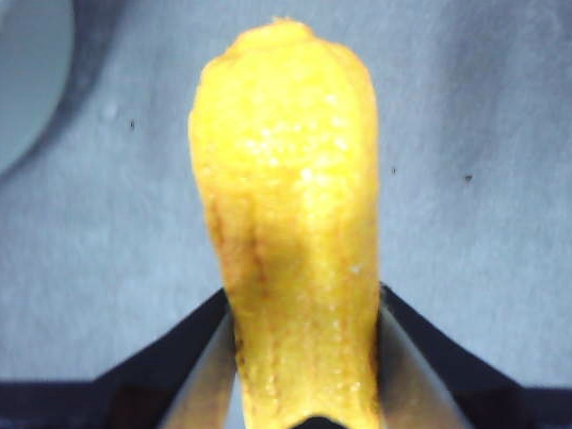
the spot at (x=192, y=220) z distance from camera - 0.367 metres.
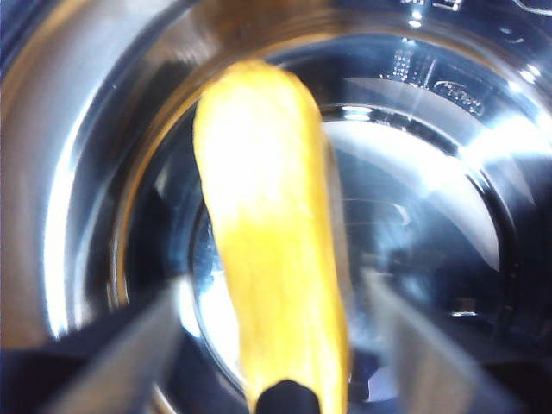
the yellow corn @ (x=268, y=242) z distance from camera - 0.099 metres.
